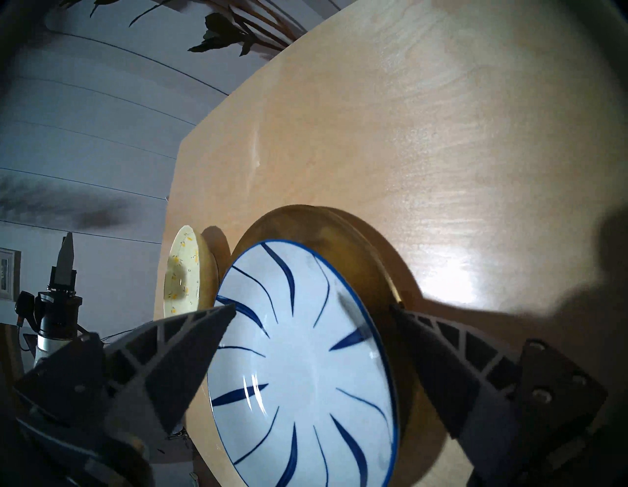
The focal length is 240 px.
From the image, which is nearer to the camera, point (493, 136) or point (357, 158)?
point (493, 136)

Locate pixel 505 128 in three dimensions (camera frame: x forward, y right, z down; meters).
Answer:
(0.104, 0.100, -0.059)

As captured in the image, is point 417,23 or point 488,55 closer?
point 488,55

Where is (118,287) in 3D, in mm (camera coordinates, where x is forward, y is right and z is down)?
(1831, -1631, 365)

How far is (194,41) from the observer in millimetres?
1414

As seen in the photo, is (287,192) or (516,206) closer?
(516,206)

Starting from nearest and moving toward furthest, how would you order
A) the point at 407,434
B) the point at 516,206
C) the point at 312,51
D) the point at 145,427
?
the point at 145,427, the point at 516,206, the point at 407,434, the point at 312,51

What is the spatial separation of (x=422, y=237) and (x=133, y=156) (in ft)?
8.145

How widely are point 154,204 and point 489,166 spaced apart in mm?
2445

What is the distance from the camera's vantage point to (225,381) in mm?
219

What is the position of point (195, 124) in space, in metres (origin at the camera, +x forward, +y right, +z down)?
(2.228, -1.145, -1.194)

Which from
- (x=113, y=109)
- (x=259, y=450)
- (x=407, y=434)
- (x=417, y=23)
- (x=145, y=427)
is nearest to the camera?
(x=145, y=427)

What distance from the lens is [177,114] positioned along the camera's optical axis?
206.3 cm

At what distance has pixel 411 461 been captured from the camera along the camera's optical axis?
115mm

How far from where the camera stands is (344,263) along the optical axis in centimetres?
15.0

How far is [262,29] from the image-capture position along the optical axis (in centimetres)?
102.8

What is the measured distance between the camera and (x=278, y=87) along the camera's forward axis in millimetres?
267

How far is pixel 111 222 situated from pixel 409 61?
7.810 ft

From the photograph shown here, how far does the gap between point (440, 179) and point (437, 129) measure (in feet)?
0.104

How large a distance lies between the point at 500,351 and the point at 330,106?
0.208 metres

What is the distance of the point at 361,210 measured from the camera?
164 mm

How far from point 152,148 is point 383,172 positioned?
2.482 m

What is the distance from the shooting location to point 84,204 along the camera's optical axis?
1.626m
